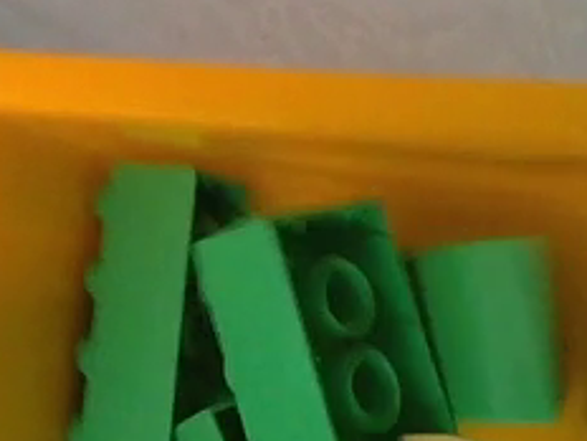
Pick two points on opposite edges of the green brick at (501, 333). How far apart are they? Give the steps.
True span: about 1.9 cm
Opposite edges: (434, 341), (554, 327)
Span in pixels = sqrt((554 - 434)^2 + (341 - 327)^2) = 121 px
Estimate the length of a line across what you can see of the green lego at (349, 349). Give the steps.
True span: about 3.4 cm
Opposite edges: (228, 385), (420, 329)
Span in pixels = sqrt((420 - 228)^2 + (385 - 329)^2) = 200 px
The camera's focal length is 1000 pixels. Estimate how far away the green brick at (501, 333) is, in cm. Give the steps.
Depth = focal length * true span / span in pixels = 1000 * 1.9 / 121 = 15.7 cm
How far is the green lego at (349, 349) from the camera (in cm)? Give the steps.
Depth = focal length * true span / span in pixels = 1000 * 3.4 / 200 = 17.0 cm
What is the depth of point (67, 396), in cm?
20.3
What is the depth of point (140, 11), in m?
0.25
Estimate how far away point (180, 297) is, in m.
0.19
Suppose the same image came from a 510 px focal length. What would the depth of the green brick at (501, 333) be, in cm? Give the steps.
Depth = focal length * true span / span in pixels = 510 * 1.9 / 121 = 8.0 cm
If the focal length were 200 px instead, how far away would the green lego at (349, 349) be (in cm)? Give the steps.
Depth = focal length * true span / span in pixels = 200 * 3.4 / 200 = 3.4 cm
